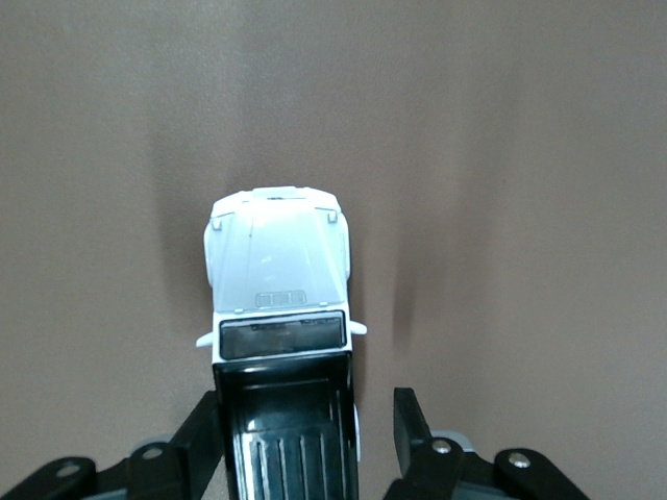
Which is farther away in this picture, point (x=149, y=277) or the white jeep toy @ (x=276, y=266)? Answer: point (x=149, y=277)
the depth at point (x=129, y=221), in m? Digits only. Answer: 0.155
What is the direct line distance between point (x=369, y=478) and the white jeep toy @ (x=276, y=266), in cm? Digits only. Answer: 11.9
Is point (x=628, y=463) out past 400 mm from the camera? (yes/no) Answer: No.
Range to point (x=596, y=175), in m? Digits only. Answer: 0.175
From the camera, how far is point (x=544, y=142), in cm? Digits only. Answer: 17.0
